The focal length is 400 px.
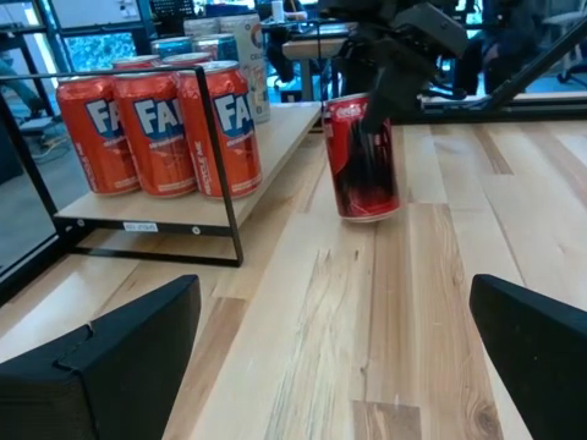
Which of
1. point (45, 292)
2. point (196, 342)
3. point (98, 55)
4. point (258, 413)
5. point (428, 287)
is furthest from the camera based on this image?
point (98, 55)

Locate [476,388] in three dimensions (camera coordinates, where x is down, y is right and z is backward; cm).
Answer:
(10.8, 11.8, -25.0)

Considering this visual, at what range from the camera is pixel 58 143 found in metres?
3.632

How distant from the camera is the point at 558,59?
65.4cm

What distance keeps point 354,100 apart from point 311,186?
0.592 ft

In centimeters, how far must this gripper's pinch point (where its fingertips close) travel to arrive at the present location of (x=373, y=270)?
26.8

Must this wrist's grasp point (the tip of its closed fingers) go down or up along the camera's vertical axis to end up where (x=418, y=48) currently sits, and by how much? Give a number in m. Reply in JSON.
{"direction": "up", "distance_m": 0.169}

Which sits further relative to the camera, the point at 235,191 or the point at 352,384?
the point at 235,191

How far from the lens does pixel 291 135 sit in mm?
578

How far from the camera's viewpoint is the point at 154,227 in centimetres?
38.9

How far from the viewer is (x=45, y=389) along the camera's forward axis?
5.1cm

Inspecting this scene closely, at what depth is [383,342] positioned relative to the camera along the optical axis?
291mm

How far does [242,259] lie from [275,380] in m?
0.154

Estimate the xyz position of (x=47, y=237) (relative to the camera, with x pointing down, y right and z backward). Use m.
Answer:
(0.020, -0.270, -0.435)

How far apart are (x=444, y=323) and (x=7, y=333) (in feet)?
1.185

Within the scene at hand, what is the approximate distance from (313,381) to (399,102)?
258 mm

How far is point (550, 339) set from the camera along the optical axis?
0.076m

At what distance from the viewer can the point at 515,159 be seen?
56.5 centimetres

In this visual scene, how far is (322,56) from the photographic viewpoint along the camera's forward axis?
7.078ft

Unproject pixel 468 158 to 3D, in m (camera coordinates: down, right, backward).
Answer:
(-0.091, 0.259, -0.579)

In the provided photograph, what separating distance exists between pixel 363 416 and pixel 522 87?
675 mm

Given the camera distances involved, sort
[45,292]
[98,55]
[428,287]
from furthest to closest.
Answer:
[98,55] → [45,292] → [428,287]

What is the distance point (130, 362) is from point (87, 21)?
5.493 metres

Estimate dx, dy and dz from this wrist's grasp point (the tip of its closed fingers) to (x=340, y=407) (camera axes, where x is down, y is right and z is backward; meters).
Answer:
(0.098, 0.018, -0.138)

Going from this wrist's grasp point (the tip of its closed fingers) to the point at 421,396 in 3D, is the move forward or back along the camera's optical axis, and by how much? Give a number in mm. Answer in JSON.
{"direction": "forward", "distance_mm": 139}

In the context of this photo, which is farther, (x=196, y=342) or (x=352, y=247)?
(x=352, y=247)

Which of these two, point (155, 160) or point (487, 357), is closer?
point (487, 357)
